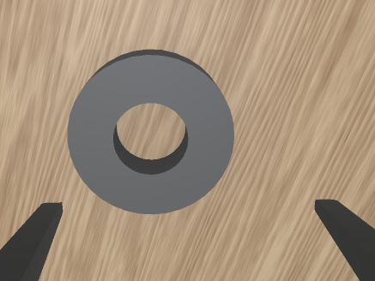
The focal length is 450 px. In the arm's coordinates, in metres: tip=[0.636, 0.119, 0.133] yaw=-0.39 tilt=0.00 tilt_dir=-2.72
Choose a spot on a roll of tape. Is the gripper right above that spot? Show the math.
Roll of tape: at (136, 173)
Where the gripper would land: (178, 139)
Offset right in the image ≈ -0.020 m
Offset up in the image ≈ -0.010 m
Image right, in the arm's axes = (cos(yaw), sin(yaw)) = (cos(-0.39), sin(-0.39)) = (0.925, -0.380)
Image up, in the arm's axes = (-sin(yaw), cos(yaw)) = (0.380, 0.925)
Move = offset right × image right + offset up × image up = -0.020 × (0.925, -0.380) + (-0.010) × (0.380, 0.925) = (-0.022, -0.002) m
Goal = tip + move = (0.636, 0.119) + (-0.022, -0.002) = (0.614, 0.117) m
Distance to move = √((-0.022)² + (-0.002)²) = 0.022 m
Lined up (within 0.02 m)? 0.022 ≥ 0.02, so no
